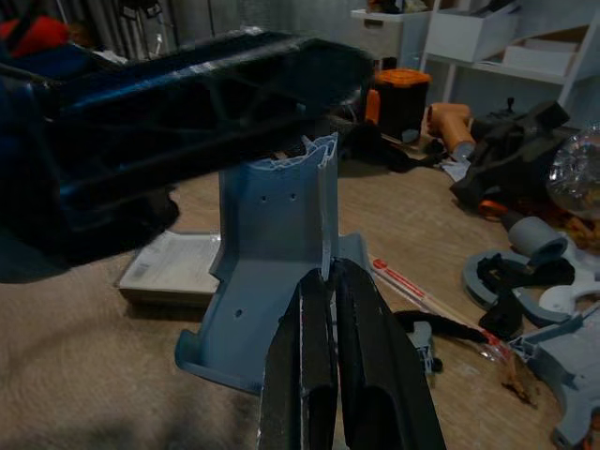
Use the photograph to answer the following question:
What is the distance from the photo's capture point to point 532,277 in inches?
10.41

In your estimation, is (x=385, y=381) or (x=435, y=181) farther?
(x=435, y=181)

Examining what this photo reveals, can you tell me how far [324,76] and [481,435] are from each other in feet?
0.586

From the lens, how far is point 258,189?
0.469 feet

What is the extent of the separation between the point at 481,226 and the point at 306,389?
314 mm

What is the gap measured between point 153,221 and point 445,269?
233 mm

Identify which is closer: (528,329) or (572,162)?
(528,329)

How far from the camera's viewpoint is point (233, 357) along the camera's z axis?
0.119 meters

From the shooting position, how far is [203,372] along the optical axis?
115 millimetres

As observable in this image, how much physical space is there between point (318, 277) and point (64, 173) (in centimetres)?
6.5

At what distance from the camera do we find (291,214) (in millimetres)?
138

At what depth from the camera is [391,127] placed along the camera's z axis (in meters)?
0.459

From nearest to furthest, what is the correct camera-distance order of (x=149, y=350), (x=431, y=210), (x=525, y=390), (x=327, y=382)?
(x=327, y=382), (x=525, y=390), (x=149, y=350), (x=431, y=210)

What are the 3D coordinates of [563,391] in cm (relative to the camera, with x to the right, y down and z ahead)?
(12.7, 8.4, 18.0)

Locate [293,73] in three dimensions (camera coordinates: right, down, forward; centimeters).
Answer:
(-0.1, -3.1, 8.0)

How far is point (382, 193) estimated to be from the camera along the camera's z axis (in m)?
0.393

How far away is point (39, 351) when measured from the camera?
0.226 m
